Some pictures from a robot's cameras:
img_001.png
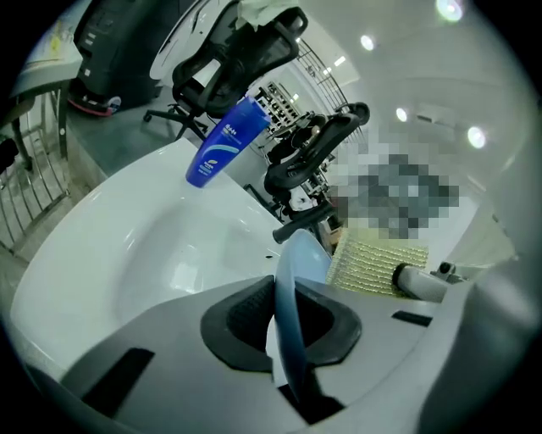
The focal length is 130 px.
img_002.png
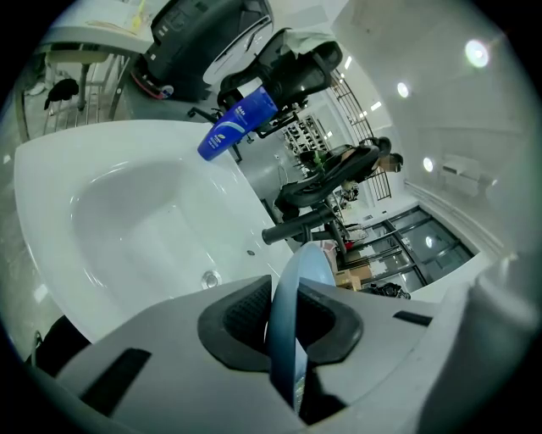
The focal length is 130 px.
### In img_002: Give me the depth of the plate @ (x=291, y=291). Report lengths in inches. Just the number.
3.5

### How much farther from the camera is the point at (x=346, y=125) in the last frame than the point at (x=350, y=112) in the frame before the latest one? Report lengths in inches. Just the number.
131.4

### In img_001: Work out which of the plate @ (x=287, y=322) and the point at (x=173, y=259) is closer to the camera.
plate @ (x=287, y=322)

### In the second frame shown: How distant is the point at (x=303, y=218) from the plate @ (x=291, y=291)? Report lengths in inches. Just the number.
8.5

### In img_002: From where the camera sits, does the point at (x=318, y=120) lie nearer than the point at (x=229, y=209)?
no

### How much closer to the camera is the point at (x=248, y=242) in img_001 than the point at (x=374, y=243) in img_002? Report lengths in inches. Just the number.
145.4

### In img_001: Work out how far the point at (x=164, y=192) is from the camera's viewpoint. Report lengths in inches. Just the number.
6.5

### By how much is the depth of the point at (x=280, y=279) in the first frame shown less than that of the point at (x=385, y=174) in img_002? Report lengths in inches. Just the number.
163.5

